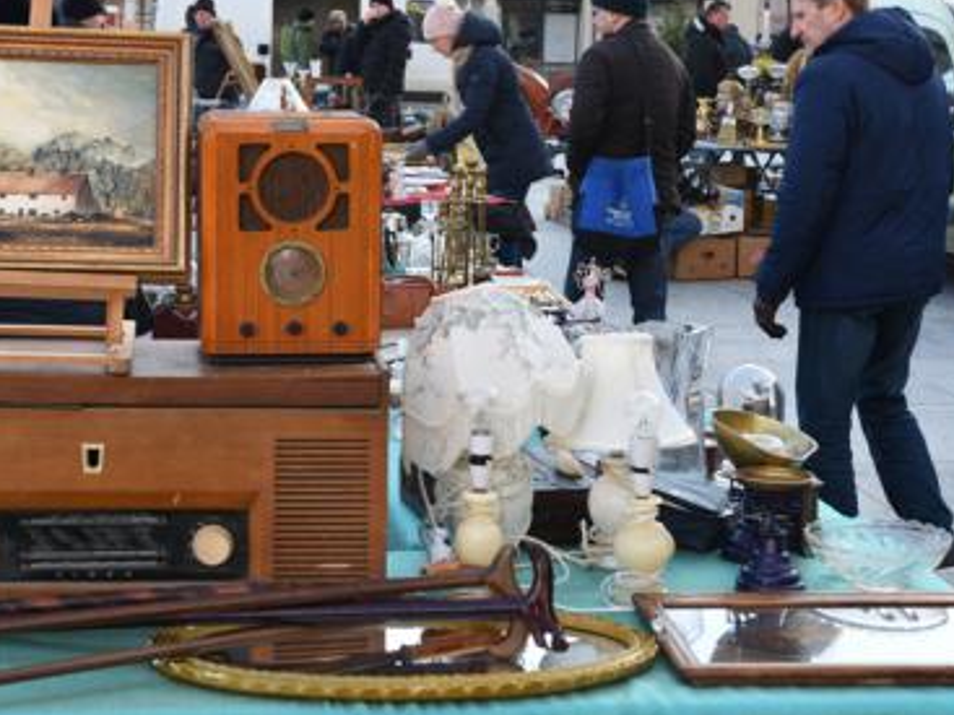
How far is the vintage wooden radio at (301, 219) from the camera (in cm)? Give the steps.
Edge pixels: (291, 113), (291, 359)
Actual size ≈ 35.9 cm
Size in pixels = 359 − 113 = 246 px
Focal length ≈ 1630 px
Distance = focal length × actual size / size in pixels = 1630 × 35.9 / 246 = 237.9 cm
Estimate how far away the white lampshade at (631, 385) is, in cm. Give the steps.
Edge pixels: (567, 437), (696, 437)
Actual size ≈ 21.7 cm
Size in pixels = 696 − 567 = 129 px
Distance = focal length × actual size / size in pixels = 1630 × 21.7 / 129 = 274.2 cm
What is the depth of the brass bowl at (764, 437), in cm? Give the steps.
Edge pixels: (716, 442), (815, 442)
Actual size ≈ 17.5 cm
Size in pixels = 815 − 716 = 99 px
Distance = focal length × actual size / size in pixels = 1630 × 17.5 / 99 = 288.1 cm
